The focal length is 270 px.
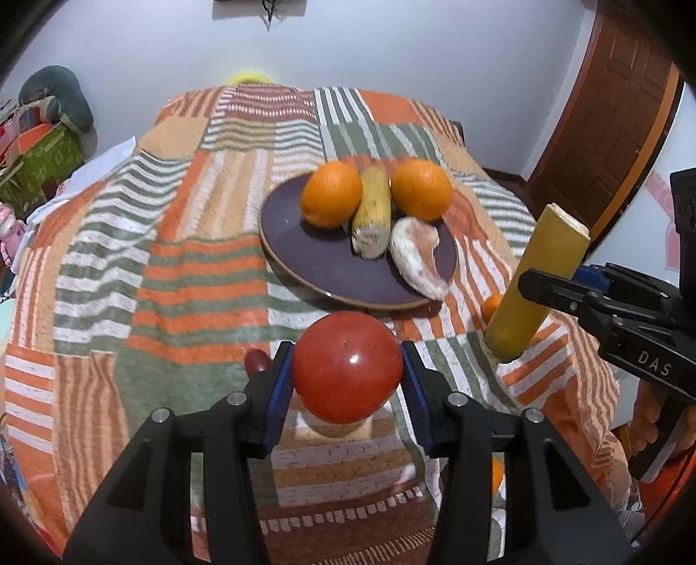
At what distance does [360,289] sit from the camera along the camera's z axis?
0.21 m

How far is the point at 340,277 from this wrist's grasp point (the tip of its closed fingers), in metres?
0.09

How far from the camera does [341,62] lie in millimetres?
958

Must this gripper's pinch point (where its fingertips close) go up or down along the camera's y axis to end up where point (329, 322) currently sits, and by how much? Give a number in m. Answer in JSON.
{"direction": "up", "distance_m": 0.018}

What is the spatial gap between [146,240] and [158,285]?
0.05 meters

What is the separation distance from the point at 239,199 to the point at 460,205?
10.69 inches

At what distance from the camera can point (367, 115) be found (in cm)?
44.3

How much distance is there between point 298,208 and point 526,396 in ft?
0.90

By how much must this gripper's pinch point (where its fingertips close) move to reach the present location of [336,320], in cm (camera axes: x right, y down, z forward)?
(-0.5, -1.9, -2.4)

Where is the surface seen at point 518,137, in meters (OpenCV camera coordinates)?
(1.256, -1.067, 1.490)

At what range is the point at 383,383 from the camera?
0.313ft

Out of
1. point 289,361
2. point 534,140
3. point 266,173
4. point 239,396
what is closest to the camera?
point 239,396

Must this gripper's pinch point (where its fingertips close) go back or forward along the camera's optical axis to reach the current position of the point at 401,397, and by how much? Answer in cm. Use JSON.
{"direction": "forward", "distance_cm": 3.6}

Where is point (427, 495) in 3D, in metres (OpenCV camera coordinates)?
(0.048, 0.133, 0.120)

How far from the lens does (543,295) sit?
119 millimetres

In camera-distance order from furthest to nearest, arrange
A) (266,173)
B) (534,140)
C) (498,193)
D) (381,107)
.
(534,140) → (381,107) → (498,193) → (266,173)

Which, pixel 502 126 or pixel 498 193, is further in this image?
pixel 502 126

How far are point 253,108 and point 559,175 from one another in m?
2.10

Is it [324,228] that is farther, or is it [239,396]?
[324,228]

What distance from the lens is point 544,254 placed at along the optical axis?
0.397 ft

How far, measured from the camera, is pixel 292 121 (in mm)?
395

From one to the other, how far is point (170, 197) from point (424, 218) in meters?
0.28

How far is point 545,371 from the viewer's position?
0.616ft

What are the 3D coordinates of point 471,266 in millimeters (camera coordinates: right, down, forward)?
(133, -15, 271)

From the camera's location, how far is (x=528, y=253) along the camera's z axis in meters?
0.13

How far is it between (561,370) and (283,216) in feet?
1.03

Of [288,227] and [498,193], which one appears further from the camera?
[498,193]
